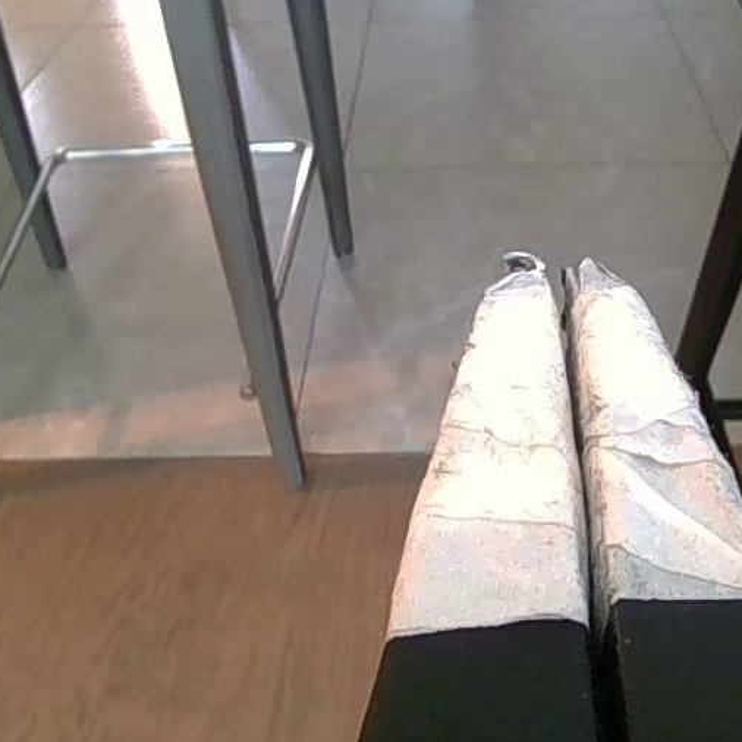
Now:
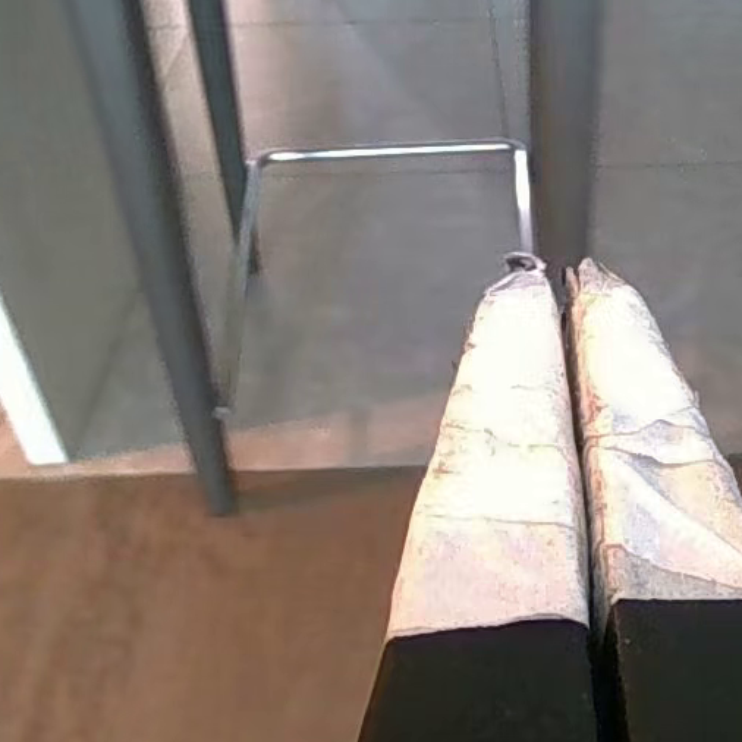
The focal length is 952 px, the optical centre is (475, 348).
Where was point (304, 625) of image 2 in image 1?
[7, 609]
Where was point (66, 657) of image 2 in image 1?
out of view
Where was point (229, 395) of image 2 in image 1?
out of view
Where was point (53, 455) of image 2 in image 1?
out of view
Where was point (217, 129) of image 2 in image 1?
[1, 128]
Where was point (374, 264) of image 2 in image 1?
[177, 261]
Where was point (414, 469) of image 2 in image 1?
[158, 461]
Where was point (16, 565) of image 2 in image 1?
out of view
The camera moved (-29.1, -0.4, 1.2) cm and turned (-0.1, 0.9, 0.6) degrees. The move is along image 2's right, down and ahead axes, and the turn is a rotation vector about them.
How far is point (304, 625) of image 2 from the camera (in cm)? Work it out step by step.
Match in image 1: (7, 609)
Lens distortion: small
Corrected for the turn = (7, 609) rotated by (0.1, -0.9, -0.6) degrees = (-9, 614)
Parallax in x = -9 - 304 = -313 px
Pixels from centre = -9 - 475 = -484 px
Depth = (focal length * move right - pixels from centre * move ahead) / parallax = (952 * (-29.1) - (-484) * 1.2) / (-313) = (-27703.2 - (-580.8)) / (-313) = -27122.4 / (-313) = 86.7 cm
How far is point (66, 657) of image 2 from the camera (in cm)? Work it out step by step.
Match in image 1: out of view, so can't triangulate
Depth by eye ~ 83.6 cm
